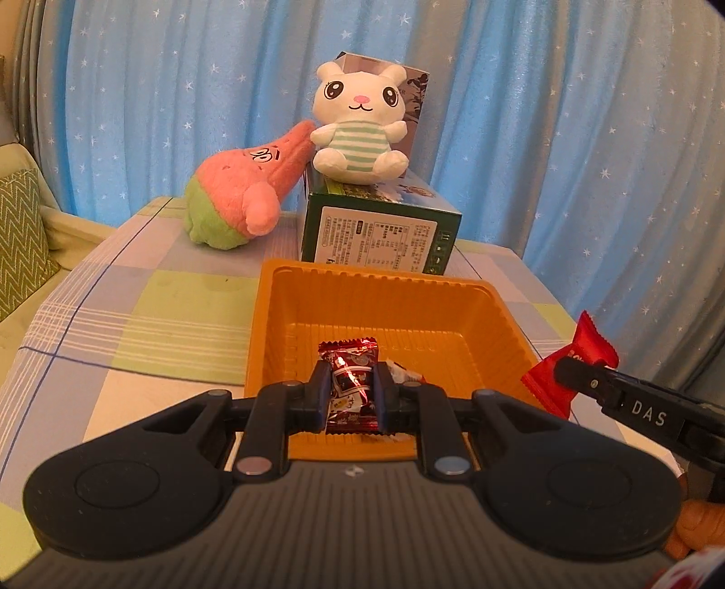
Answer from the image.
Guess how far the spot at [247, 334] is from the lens. Answer in inches. Roughly is fine.
14 inches
Tell me if the spot at [237, 176] is beyond 9 inches from the camera. Write 1 for yes and 0 for no.
1
What distance is the spot at [194, 392] from the camera at? Answer in inches. Roughly is fine.
11 inches
